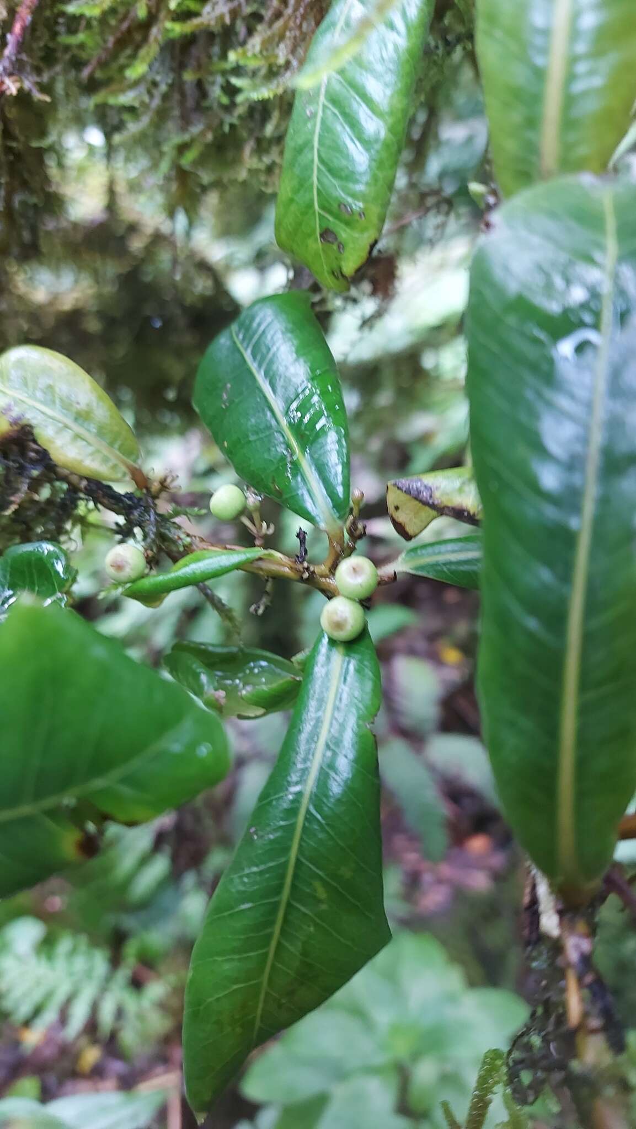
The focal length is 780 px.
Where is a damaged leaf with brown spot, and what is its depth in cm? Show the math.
Pixel: (433, 500)
Endpoints: (388, 509), (477, 490)
Apparent span = √((477 − 388)² + (509 − 490)²) = 91 px
Real span ≈ 2.0 cm
Distance from the camera = focal length × real span / apparent span = 780 × 2.0 / 91 = 17.1 cm
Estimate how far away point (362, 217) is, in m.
0.179
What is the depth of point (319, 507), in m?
0.177
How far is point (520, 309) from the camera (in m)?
0.124
